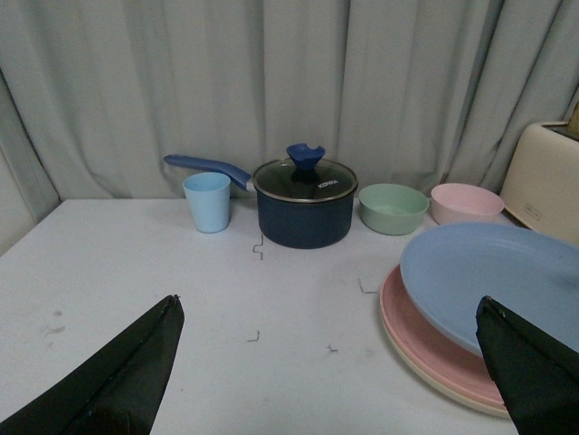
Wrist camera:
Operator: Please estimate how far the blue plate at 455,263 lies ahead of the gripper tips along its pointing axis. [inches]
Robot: 11.2 in
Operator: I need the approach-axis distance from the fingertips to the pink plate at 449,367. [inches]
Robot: 6.5 in
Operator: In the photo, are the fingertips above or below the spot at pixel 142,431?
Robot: Above
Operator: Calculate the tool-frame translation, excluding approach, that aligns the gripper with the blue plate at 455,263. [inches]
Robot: 7.8 in right / 7.8 in down
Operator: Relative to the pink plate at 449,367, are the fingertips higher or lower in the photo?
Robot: Higher
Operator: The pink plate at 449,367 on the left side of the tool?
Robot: No
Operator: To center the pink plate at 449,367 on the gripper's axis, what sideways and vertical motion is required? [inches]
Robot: 6.1 in right / 9.5 in down
